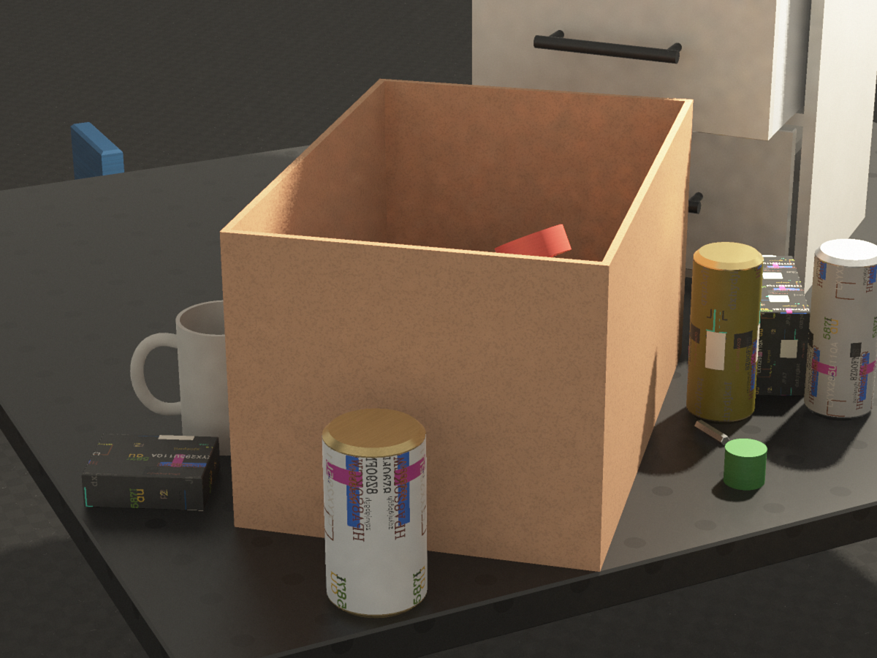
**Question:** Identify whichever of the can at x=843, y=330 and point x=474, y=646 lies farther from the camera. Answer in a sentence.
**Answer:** Between point x=474, y=646 and the can at x=843, y=330, the one that lies farther from the camera is point x=474, y=646.

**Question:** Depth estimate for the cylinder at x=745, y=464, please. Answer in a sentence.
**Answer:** The camera is separated from the cylinder at x=745, y=464 by 1.45 m.

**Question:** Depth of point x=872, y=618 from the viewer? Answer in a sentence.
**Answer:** From the look of it, point x=872, y=618 is 2.45 m from the camera.

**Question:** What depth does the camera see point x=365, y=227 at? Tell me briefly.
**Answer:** The photo places point x=365, y=227 at a depth of 1.65 m.

